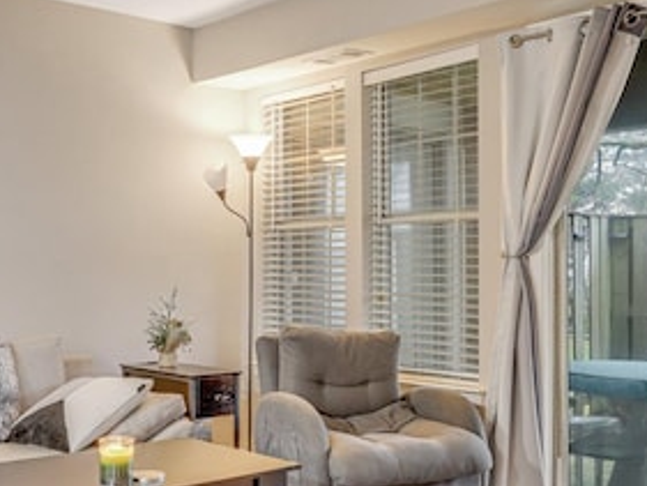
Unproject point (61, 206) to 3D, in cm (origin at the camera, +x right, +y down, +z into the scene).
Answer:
(-138, -20, 450)

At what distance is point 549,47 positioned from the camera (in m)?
3.90

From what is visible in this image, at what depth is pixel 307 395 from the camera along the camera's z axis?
397cm

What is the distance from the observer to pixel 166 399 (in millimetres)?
3750

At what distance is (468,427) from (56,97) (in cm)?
262

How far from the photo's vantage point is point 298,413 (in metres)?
3.49

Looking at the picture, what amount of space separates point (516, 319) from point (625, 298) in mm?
443

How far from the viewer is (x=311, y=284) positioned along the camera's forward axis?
16.9ft

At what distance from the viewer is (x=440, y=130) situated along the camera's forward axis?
14.9ft

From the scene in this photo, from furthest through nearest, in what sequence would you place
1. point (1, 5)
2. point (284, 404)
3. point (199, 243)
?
1. point (199, 243)
2. point (1, 5)
3. point (284, 404)

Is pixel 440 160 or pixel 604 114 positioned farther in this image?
pixel 440 160

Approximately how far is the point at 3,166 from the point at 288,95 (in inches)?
69.8

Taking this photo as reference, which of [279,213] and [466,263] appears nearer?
[466,263]

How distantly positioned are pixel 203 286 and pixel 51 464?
95.1 inches

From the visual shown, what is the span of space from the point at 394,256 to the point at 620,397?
1341mm

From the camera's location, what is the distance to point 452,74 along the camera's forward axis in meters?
4.48

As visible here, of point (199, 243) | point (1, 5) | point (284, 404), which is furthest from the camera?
point (199, 243)

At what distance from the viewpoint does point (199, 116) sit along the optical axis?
5.19 meters

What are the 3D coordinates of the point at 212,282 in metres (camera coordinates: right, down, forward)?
(-0.66, 0.23, 5.20)

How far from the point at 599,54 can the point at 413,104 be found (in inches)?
44.3

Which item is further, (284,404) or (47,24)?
(47,24)

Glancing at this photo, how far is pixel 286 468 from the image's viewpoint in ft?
9.48

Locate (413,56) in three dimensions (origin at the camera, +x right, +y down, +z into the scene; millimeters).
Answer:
(433, -932, 4586)
